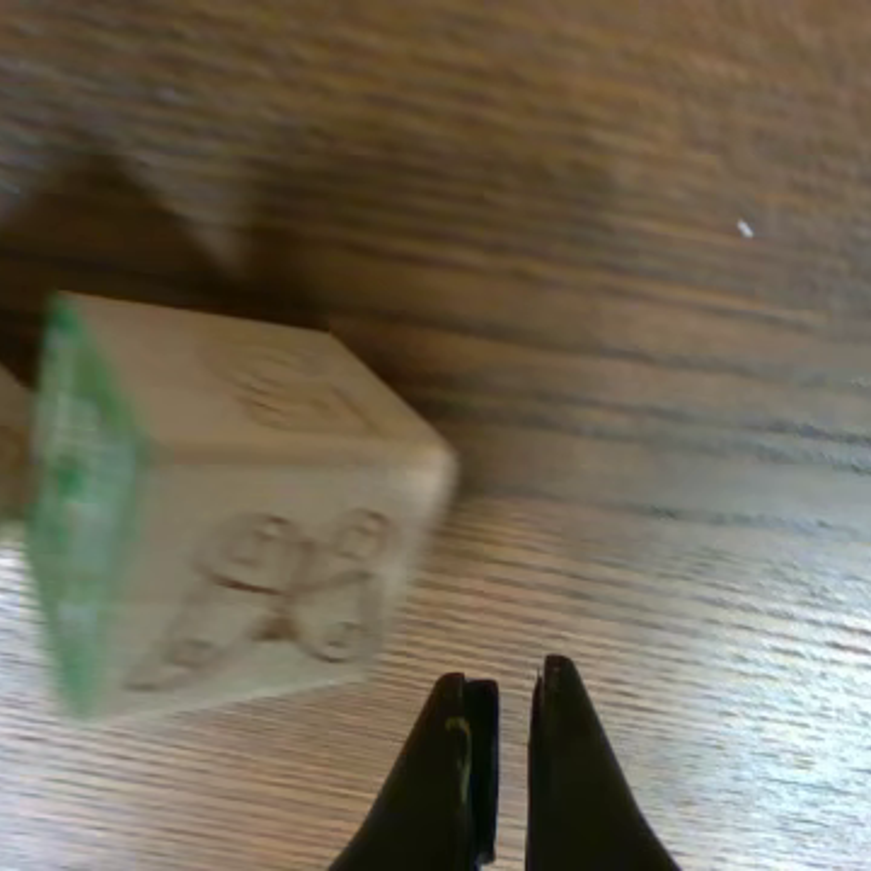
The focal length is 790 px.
The green-bordered cube at (245, 473) measures 39 millimeters across.
The green-bordered cube at (245, 473) is at a depth of 66 millimeters.
